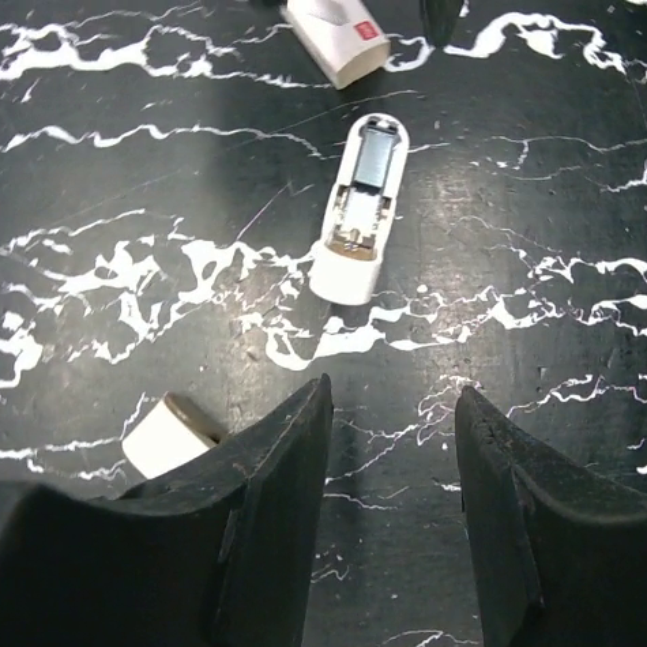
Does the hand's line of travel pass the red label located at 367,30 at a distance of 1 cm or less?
no
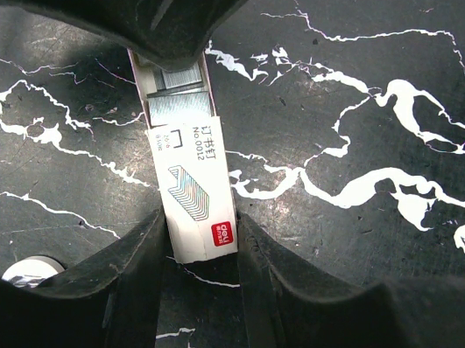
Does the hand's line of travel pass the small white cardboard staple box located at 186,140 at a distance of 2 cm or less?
no
